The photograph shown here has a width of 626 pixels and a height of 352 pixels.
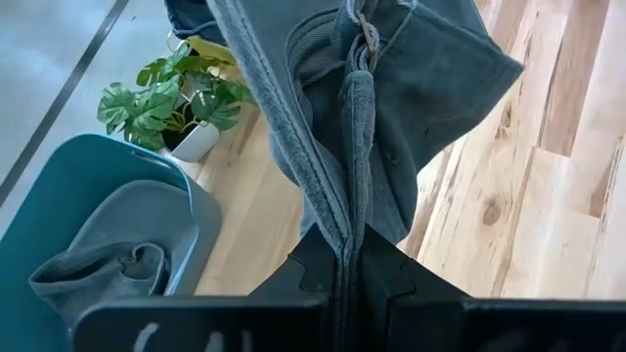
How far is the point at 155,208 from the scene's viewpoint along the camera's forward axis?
417 millimetres

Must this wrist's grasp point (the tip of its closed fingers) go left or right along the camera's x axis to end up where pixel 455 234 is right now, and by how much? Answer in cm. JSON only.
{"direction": "right", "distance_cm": 16.1}

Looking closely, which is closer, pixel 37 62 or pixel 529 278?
pixel 529 278

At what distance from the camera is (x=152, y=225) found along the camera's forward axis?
41.6 centimetres

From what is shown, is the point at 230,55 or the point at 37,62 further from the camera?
the point at 37,62

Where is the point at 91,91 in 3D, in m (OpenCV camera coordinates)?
(-1.138, -0.445, 1.596)

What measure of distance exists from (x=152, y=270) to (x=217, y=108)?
0.220 meters

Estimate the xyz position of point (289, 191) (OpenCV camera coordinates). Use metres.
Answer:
(-0.035, 0.017, 0.428)

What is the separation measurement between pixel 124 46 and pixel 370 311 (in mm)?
2010

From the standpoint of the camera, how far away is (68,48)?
1.693 metres

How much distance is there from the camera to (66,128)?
61.26 inches

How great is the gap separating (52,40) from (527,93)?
2255mm

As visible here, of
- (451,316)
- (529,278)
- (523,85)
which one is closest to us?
(451,316)

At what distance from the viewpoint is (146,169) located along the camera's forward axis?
0.397 meters

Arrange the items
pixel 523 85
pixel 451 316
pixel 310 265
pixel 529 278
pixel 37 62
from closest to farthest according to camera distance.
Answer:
1. pixel 451 316
2. pixel 310 265
3. pixel 529 278
4. pixel 523 85
5. pixel 37 62

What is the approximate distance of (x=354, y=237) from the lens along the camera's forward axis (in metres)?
0.085

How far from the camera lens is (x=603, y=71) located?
0.414m

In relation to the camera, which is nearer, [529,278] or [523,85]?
[529,278]

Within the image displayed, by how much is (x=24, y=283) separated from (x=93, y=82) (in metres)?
1.614

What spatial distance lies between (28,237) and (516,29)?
675 millimetres

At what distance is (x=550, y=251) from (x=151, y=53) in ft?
6.008

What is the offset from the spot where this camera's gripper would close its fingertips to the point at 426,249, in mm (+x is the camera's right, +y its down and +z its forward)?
(126, 67, 275)

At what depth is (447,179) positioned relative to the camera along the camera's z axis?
1.324 feet

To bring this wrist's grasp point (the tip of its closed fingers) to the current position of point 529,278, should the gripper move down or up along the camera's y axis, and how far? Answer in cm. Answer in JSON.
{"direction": "down", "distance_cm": 9.5}

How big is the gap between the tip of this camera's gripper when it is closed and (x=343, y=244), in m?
0.029

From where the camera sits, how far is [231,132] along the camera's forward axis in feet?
1.520

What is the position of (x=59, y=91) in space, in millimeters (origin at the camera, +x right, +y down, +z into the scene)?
(-1325, -453, 1622)
